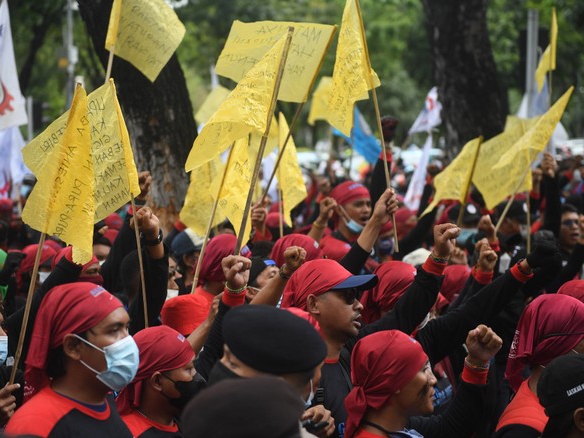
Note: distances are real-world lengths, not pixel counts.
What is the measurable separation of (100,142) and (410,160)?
29086 millimetres

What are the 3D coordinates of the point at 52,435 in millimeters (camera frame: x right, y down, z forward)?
(-860, 778, 3509)

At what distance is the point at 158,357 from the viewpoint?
4186mm

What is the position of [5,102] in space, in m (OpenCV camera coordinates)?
(-2.88, -1.17, 9.83)

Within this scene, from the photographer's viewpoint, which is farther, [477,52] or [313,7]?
[313,7]

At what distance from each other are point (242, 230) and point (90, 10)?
193 inches

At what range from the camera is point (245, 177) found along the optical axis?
695 centimetres

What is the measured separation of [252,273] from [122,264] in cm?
89

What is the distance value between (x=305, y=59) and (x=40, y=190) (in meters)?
2.65

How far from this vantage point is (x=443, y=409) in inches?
220

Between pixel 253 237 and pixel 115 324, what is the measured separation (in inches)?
174

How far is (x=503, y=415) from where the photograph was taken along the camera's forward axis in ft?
14.2

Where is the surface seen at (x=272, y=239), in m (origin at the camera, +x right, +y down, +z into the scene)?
(-0.19, 0.20, 9.52)

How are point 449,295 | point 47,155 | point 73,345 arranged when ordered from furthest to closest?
point 449,295 > point 47,155 > point 73,345

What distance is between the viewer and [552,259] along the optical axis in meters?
5.44

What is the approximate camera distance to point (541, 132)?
8124 millimetres

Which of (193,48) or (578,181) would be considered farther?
(193,48)

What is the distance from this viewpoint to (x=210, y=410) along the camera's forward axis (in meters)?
2.54

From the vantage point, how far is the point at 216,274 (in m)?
5.87

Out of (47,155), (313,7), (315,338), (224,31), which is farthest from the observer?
(313,7)

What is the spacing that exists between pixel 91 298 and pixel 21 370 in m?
1.37

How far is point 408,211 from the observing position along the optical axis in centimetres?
1046

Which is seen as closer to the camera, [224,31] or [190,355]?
[190,355]
